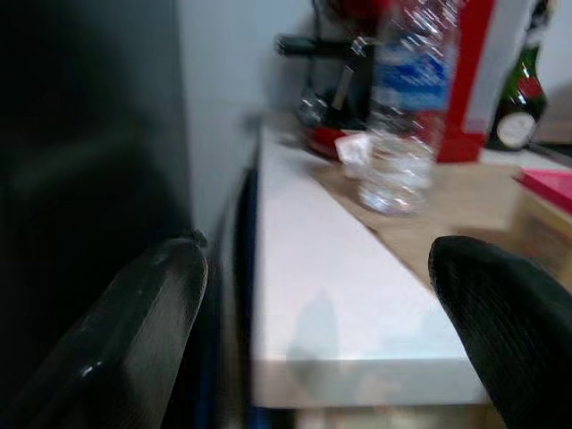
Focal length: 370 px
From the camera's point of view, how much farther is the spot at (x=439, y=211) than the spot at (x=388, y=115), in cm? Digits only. 5
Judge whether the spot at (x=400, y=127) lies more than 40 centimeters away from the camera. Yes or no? No.
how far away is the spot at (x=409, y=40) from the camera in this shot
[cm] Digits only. 28
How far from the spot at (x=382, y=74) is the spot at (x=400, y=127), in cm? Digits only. 5
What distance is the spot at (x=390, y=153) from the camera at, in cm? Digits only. 32
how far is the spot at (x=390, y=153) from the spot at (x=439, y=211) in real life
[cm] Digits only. 9
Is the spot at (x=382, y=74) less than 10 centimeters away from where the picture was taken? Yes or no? No.
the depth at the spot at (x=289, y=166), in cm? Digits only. 47
